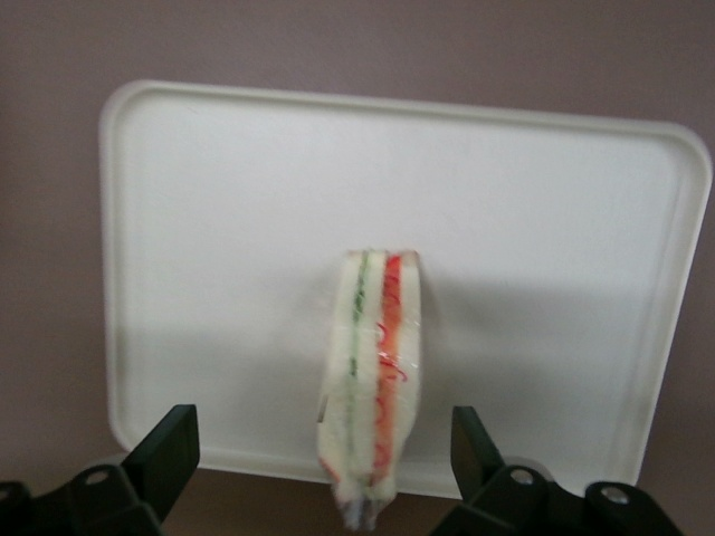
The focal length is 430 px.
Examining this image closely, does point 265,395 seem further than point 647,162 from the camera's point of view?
Yes

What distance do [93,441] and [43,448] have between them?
4.2 cm

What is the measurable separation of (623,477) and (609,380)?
7.5cm

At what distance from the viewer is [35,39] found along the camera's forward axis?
27.8cm

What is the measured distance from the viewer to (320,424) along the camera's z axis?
0.789ft

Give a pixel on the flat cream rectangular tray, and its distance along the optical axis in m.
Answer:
(222, 202), 0.288 m

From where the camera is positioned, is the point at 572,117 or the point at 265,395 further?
the point at 265,395

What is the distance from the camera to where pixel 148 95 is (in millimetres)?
278

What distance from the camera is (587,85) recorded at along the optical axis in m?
0.260

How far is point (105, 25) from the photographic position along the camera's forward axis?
27.4cm

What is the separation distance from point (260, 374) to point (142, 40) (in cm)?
23.4

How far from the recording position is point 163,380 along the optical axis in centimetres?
31.6

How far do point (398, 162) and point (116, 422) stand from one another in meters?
0.279

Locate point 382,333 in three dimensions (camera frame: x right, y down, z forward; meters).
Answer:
(0.012, 0.033, 0.241)

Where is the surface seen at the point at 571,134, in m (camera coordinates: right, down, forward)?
(0.130, -0.086, 0.265)

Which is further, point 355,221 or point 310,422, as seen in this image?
point 310,422

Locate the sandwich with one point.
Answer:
(372, 381)

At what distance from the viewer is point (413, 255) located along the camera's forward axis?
0.920ft

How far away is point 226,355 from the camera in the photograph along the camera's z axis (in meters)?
0.309
